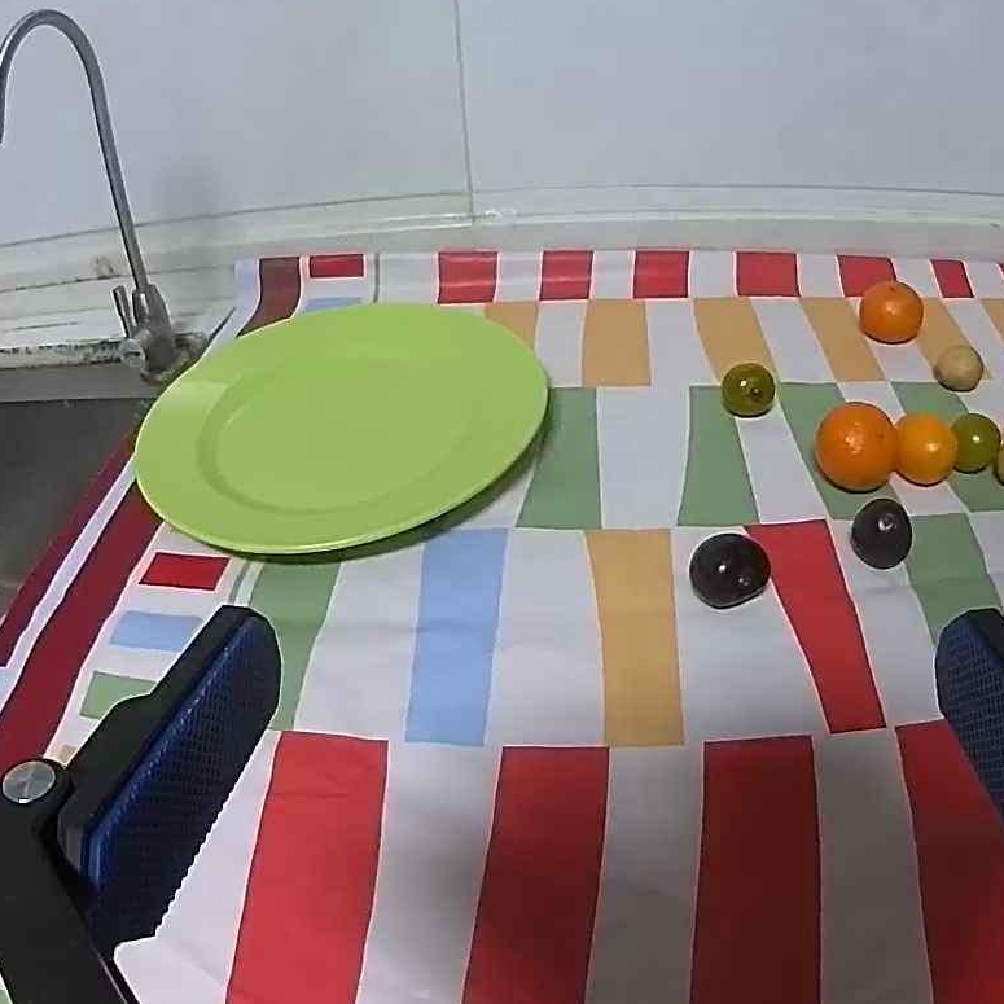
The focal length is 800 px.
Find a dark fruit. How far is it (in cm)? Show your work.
Position in the image: (728, 569)
Opposite edges: (691, 582), (766, 557)
Apparent size = √((766 − 691)² + (582 − 557)²) = 79 px
Physical size ≈ 3.1 cm
Distance from the camera = focal length × physical size / apparent size = 800 × 3.1 / 79 = 31.4 cm
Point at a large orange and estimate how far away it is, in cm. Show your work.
Position in the image: (858, 439)
Opposite edges: (855, 402), (855, 490)
Apparent size = 490 − 402 = 88 px
Physical size ≈ 4.0 cm
Distance from the camera = focal length × physical size / apparent size = 800 × 4.0 / 88 = 36.4 cm
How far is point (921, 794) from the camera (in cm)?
22.6
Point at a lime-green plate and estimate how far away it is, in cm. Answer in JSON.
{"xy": [332, 428], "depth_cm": 40.3}
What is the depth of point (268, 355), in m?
0.45
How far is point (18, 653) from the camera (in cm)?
26.5
